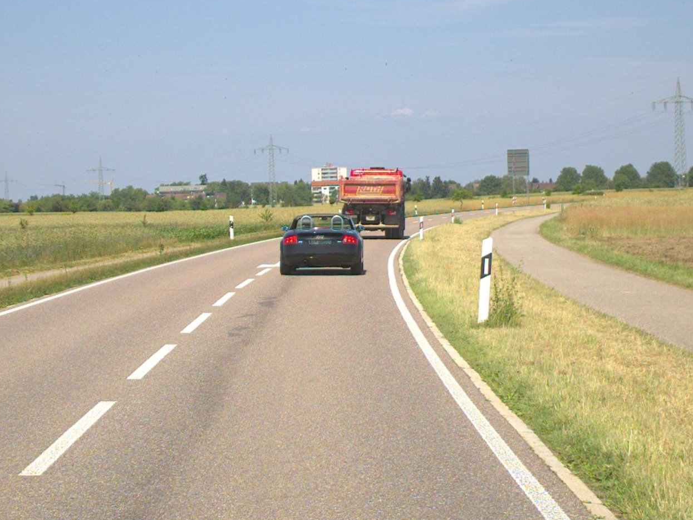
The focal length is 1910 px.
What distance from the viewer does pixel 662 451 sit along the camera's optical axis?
1119 centimetres

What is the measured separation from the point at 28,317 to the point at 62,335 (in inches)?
142

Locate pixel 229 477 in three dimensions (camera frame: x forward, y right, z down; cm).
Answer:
(1059, -65, 120)

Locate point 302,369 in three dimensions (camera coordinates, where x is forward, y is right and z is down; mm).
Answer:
(17473, -402, 994)

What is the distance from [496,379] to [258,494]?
703 centimetres

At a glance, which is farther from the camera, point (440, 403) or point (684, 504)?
point (440, 403)

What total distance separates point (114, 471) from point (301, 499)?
153 centimetres

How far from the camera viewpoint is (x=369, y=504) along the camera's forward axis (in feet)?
31.6

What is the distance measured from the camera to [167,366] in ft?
58.1

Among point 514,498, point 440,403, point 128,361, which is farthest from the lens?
point 128,361

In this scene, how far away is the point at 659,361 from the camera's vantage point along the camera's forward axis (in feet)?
63.2

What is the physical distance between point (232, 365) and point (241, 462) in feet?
21.7

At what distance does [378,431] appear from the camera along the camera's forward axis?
42.1 ft

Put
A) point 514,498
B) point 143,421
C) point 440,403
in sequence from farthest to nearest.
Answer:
point 440,403 > point 143,421 > point 514,498

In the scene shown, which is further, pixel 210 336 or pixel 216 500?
pixel 210 336

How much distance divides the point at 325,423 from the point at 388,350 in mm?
6571

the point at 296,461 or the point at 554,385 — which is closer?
the point at 296,461

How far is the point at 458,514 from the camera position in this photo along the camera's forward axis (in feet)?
30.9

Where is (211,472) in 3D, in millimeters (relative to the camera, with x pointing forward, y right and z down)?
(10812, -764, 1195)

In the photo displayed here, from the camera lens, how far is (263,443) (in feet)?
39.7

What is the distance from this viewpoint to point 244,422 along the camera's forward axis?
43.4 ft

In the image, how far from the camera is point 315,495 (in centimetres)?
1002

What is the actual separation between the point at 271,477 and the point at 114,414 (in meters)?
3.28
